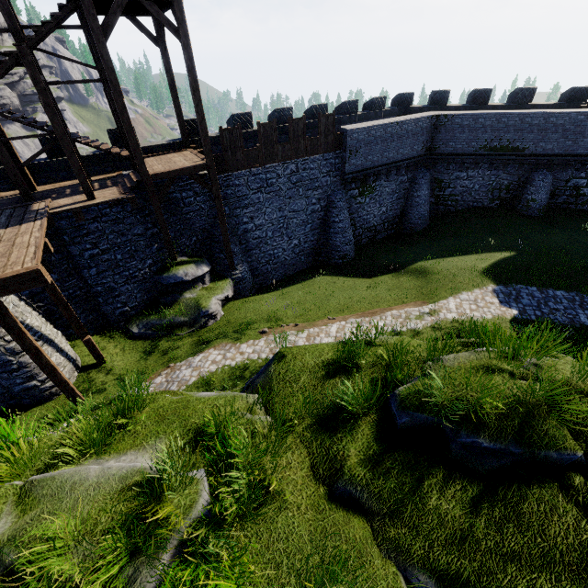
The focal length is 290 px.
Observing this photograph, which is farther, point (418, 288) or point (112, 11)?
point (418, 288)

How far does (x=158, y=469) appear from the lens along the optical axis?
161 inches

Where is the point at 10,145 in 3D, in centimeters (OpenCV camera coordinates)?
(-1234, -646, 1280)

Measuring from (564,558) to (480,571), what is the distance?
105 cm

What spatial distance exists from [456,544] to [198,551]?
3.44m

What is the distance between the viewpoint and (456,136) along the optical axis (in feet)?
70.2

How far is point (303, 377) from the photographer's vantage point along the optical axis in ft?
20.7

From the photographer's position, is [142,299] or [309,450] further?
[142,299]

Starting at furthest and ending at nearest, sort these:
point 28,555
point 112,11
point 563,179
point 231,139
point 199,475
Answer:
point 563,179
point 231,139
point 112,11
point 199,475
point 28,555

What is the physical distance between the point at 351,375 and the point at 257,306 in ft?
37.2

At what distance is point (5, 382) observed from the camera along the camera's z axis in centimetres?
1064

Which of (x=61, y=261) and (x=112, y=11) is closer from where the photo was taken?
(x=112, y=11)

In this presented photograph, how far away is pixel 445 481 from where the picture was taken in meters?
4.36

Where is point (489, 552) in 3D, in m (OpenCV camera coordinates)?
(2.58, 3.41, 3.88)

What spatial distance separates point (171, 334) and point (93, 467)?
1084 cm

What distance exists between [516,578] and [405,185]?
24236mm

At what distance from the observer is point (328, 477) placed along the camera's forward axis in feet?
15.7

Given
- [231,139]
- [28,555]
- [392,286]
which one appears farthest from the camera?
[392,286]

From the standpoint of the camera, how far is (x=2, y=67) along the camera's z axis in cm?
958

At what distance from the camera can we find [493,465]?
14.3 feet

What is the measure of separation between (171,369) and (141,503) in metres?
9.71

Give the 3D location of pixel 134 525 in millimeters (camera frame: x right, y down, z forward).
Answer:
(-1948, 2824, 3594)

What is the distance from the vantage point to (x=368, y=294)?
694 inches
